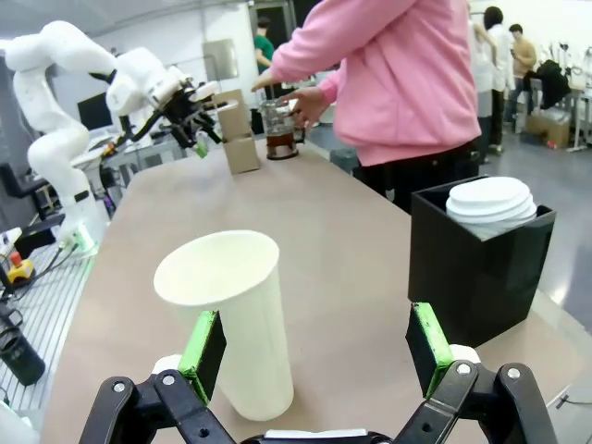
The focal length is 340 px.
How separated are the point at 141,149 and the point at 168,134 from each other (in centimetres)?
40.7

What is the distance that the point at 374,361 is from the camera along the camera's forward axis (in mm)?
320

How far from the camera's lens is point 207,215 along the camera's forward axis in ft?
2.291

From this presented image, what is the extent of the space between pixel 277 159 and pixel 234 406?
79.2 centimetres

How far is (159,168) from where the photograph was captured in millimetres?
1140

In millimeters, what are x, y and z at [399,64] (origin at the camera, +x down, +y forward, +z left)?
(-330, 599, -206)

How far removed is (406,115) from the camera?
63.0 centimetres

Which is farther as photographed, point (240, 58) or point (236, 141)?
point (240, 58)

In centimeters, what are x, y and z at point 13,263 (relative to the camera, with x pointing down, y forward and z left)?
(10.7, 80.0, 90.2)

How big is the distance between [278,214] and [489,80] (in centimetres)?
306.5

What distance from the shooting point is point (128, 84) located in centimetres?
70.9

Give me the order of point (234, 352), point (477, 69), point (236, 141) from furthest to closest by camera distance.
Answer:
1. point (477, 69)
2. point (236, 141)
3. point (234, 352)

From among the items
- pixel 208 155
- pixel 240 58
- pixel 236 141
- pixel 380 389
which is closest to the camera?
pixel 380 389

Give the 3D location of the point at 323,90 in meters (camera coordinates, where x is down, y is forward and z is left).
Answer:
(-0.397, 0.905, -0.077)

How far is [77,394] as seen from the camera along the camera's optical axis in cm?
31.0

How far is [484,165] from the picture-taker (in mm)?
3014

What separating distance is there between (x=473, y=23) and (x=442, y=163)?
277.5cm

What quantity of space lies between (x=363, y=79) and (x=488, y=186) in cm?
46.6

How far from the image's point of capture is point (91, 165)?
2213 mm

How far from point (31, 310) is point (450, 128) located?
1125 millimetres

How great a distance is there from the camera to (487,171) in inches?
112.70

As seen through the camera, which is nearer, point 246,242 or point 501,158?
point 246,242

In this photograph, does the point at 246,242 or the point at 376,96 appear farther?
the point at 376,96
